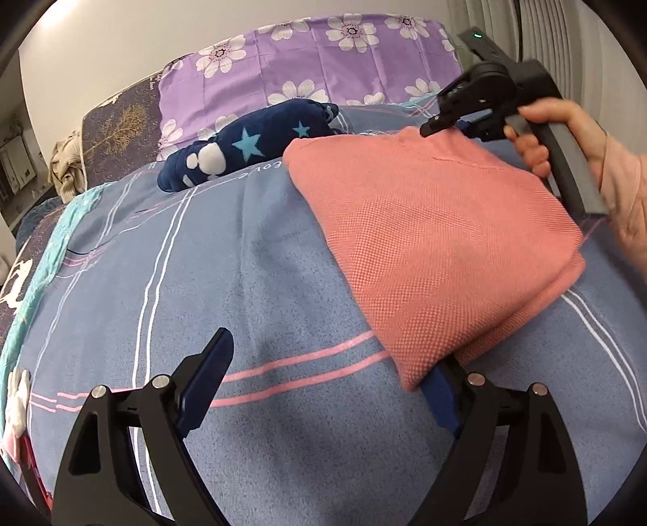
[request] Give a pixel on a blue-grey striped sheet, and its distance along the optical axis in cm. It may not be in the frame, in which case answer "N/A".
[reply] (210,259), 19 cm
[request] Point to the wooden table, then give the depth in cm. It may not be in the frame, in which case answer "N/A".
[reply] N/A
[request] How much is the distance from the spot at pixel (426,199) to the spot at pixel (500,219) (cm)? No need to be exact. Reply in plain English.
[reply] roughly 5 cm
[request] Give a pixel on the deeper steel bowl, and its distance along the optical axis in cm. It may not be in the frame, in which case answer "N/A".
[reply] N/A
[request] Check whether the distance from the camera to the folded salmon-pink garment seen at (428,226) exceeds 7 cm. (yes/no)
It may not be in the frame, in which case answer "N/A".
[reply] yes
